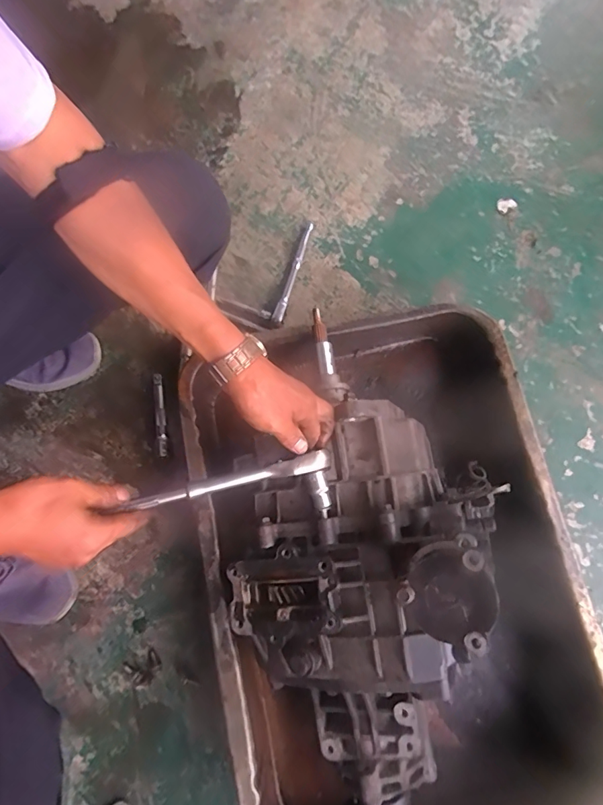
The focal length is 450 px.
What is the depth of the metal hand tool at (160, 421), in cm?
66.7
